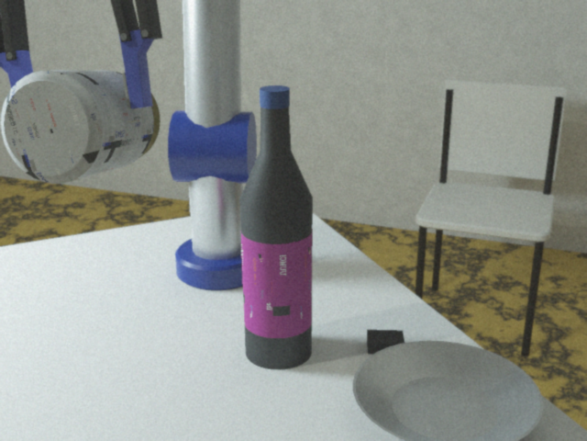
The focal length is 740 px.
Say the depth of the jar seen at column 74, row 125. A rough figure will do.

Maybe 45 cm.

Find the depth of the surface at column 418, row 354. A rough figure will do.

Approximately 81 cm.

In this picture, how far from the camera is the block seen at column 382, row 339? A rough figure will do.

The depth is 84 cm.

Find the distance between the plate seen at column 447, row 393 and the camera. A rough figure will do.

The depth is 76 cm.

